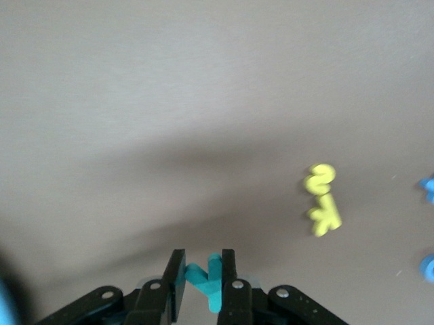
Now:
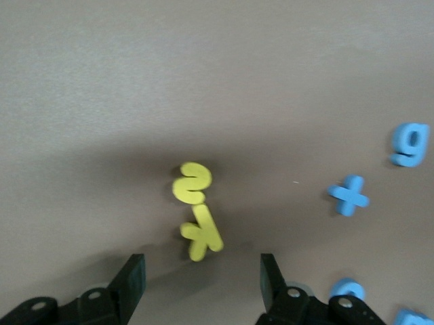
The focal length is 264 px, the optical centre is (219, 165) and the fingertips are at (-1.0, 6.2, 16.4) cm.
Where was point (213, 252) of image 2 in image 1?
[333, 229]
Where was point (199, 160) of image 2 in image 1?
[323, 162]
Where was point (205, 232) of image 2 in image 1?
[329, 214]
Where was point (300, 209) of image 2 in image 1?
[397, 198]
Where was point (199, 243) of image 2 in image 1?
[324, 223]
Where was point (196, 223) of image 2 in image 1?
[322, 208]
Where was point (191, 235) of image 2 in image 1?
[317, 217]
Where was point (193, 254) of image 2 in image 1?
[319, 231]
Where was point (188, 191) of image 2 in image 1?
[317, 185]
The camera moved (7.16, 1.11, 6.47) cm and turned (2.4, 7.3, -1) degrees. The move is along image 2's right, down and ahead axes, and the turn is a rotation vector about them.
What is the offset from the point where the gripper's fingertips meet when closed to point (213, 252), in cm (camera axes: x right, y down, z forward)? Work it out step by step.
Same point in image 1: (333, 229)
Lens distortion: small
Corrected for the turn = (333, 229) rotated by (-2.4, -7.3, 1) degrees = (295, 239)
Disparity in x = 295 - 213 = 82 px
Pixels from centre = 295 - 219 = 76 px
Depth = (focal length · move right - pixels from centre · move ahead) / disparity = (264 · 7.16 - 76 · 6.47) / 82 = (1890.24 - 491.72) / 82 = 1398.52 / 82 = 17.1 cm
Right of the camera = (x - centre x) · depth / focal length = (213 - 219) · 17.1 / 264 = -0.4 cm
Down from the camera = (y - centre y) · depth / focal length = (252 - 165) · 17.1 / 264 = 5.6 cm
From the fingertips = (right, down, depth) - fingertips = (-0.4, 5.6, 17.1) - (-1.0, 6.2, 16.4) = (0.6, -0.6, 0.7) cm
Between the fingers? maybe
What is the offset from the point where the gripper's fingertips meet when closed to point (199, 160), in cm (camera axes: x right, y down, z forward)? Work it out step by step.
Same point in image 1: (323, 162)
Lens distortion: small
Corrected for the turn = (323, 162) rotated by (-2.4, -7.3, 1) degrees = (286, 174)
Disparity in x = 286 - 199 = 87 px
Pixels from centre = 286 - 219 = 67 px
Depth = (focal length · move right - pixels from centre · move ahead) / disparity = (264 · 7.16 - 67 · 6.47) / 87 = (1890.24 - 433.49) / 87 = 1456.75 / 87 = 16.7 cm
Right of the camera = (x - centre x) · depth / focal length = (199 - 219) · 16.7 / 264 = -1.3 cm
Down from the camera = (y - centre y) · depth / focal length = (160 - 165) · 16.7 / 264 = -0.3 cm
From the fingertips = (right, down, depth) - fingertips = (-1.3, -0.3, 16.7) - (-1.0, 6.2, 16.4) = (-0.3, -6.5, 0.3) cm
Between the fingers? no
